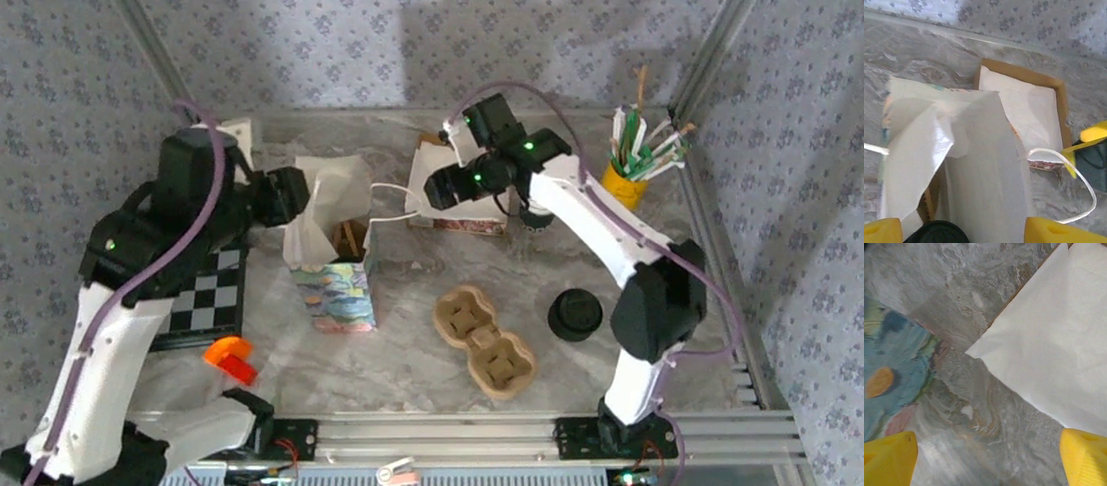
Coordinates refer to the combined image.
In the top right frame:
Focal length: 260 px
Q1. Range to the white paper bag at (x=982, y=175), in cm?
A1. 31.8cm

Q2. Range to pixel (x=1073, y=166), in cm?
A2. 30.7cm

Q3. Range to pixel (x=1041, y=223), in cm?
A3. 8.2cm

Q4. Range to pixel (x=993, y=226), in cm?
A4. 28.7cm

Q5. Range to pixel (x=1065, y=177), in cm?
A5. 59.3cm

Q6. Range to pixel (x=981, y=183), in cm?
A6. 32.0cm

